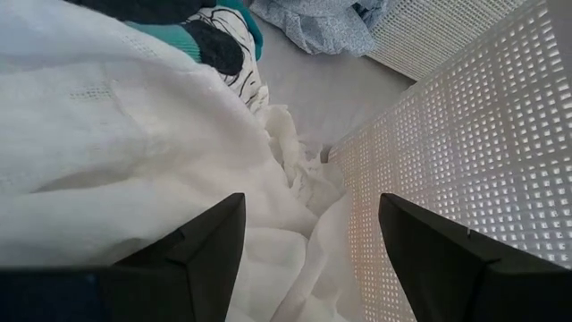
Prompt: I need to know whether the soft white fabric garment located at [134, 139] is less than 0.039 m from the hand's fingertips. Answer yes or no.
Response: No.

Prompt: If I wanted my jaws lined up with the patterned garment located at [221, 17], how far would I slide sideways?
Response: About 55 mm left.

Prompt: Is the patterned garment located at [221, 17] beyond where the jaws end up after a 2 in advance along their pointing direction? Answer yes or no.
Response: Yes.

